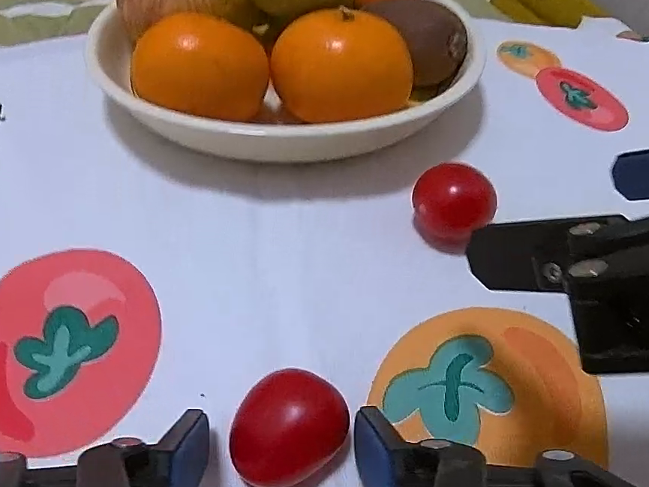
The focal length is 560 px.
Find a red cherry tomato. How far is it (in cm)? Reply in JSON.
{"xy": [292, 422], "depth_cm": 14.5}
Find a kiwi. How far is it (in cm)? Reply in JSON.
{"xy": [434, 33], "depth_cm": 23.7}
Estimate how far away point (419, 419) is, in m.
0.173
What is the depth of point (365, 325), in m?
0.194
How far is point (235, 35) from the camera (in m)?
0.212
